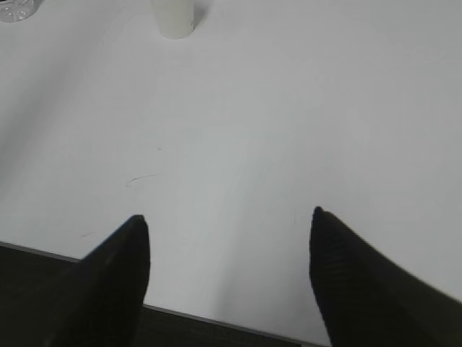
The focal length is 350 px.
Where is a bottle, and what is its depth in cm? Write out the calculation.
Position in the image: (174, 14)
Opposite edges: (155, 19), (193, 19)
Size in pixels = 193 − 155 = 38 px
Real size ≈ 5.8 cm
Depth = focal length × real size / size in pixels = 350 × 5.8 / 38 = 53.4 cm
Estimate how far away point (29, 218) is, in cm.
35.7
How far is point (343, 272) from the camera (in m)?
0.096
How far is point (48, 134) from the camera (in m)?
0.417
